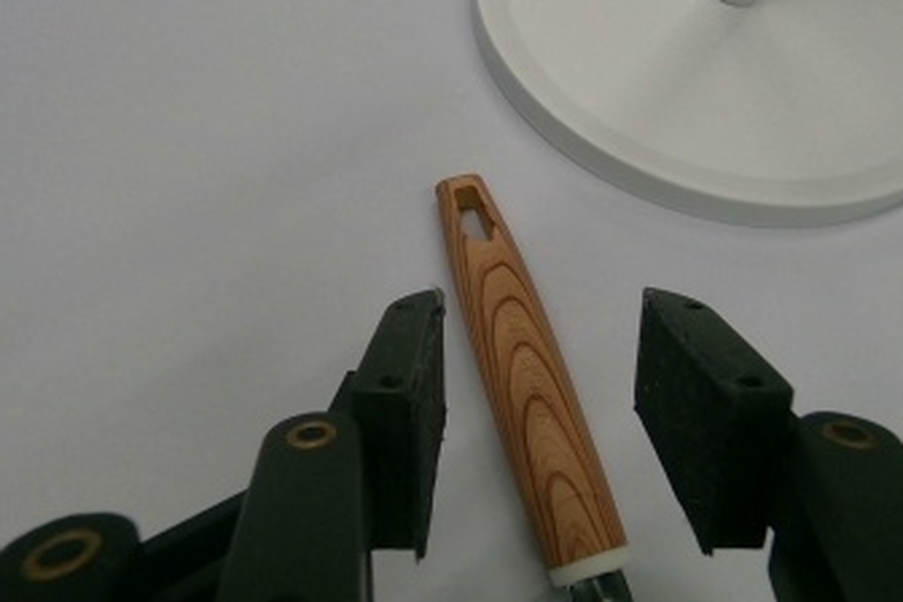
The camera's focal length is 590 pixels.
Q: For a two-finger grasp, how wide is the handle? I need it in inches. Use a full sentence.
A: Side to side, the width of the handle is about 0.8 inches.
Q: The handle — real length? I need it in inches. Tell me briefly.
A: The longest side of the handle is approximately 4.6 inches.
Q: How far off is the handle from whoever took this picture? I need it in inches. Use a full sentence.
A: The distance between the camera and the handle comes out to 5.9 inches.
